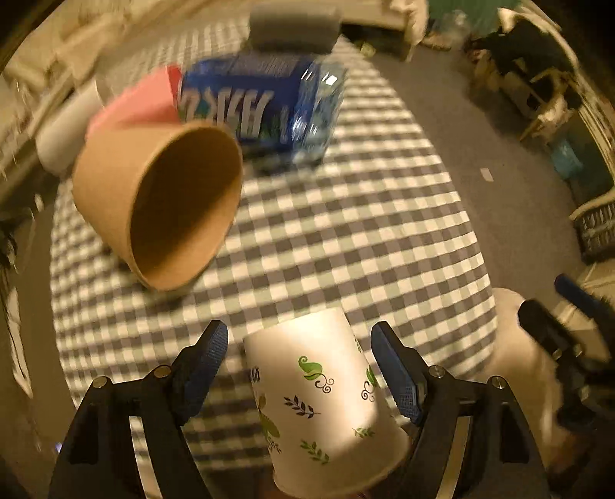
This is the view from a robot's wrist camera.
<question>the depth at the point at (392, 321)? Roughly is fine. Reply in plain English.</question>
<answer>The distance between the lens and the point at (392, 321) is 142 mm.</answer>
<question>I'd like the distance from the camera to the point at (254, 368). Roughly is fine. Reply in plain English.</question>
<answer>From the lens, the point at (254, 368) is about 94 mm away.</answer>
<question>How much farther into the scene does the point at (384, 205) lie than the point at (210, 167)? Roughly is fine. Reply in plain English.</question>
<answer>The additional distance from the camera to the point at (384, 205), beyond the point at (210, 167), is 24 mm.</answer>
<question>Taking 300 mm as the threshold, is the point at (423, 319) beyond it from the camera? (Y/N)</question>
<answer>N</answer>
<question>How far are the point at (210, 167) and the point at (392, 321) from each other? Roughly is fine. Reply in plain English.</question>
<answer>The distance separating the point at (210, 167) and the point at (392, 321) is roughly 152 mm.</answer>
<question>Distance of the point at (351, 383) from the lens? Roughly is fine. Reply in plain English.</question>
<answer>From the viewpoint of this photo, the point at (351, 383) is 81 mm away.</answer>
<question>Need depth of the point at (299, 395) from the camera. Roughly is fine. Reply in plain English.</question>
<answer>From the lens, the point at (299, 395) is about 79 mm away.</answer>
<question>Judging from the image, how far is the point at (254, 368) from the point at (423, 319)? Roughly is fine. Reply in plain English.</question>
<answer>The distance from the point at (254, 368) to the point at (423, 319) is 115 mm.</answer>
